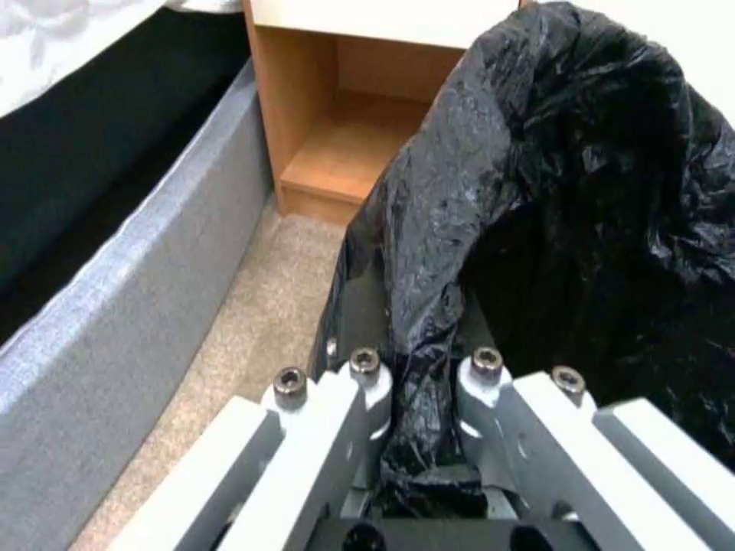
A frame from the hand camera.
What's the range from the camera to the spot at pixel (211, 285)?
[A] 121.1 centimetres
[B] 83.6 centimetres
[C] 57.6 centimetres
C
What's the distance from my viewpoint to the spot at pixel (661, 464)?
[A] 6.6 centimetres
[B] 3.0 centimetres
A
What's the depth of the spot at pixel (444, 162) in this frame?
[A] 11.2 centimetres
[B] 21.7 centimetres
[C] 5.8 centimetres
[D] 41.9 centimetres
A
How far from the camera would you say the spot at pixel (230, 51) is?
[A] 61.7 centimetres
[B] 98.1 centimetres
A
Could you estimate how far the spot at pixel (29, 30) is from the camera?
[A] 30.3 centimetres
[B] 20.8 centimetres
A
